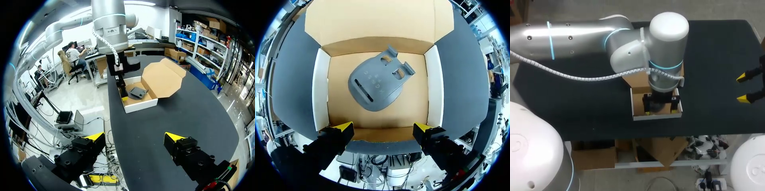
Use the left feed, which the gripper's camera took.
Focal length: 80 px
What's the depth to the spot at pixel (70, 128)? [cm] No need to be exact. approximately 84 cm
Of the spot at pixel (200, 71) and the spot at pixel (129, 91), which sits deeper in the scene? the spot at pixel (200, 71)
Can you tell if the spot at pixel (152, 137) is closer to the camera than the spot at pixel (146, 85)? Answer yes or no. yes
